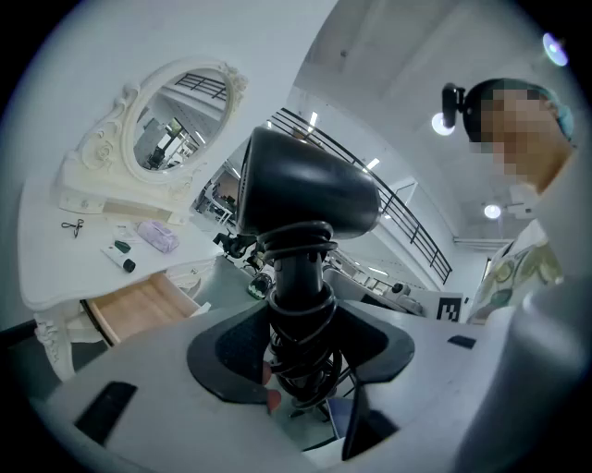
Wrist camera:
please estimate depth for the point at column 225, row 182
(1) 215 centimetres
(2) 342 centimetres
(3) 869 centimetres
(4) 545 centimetres
(4)

Quick one: the point at column 301, row 262 nearer the lens than the point at column 387, row 217?
(1) Yes
(2) No
(1)

How far apart are the point at column 316, row 336 and the point at column 301, row 262 in real space, point to point?
(1) 6 centimetres
(2) 4 centimetres
(1)

What is the distance between the camera and the point at column 406, row 261?
(1) 506 centimetres
(2) 325 centimetres
(2)

Which is farther away in this picture, the point at column 378, row 126 or the point at column 274, row 177?
(1) the point at column 274, row 177
(2) the point at column 378, row 126
(2)

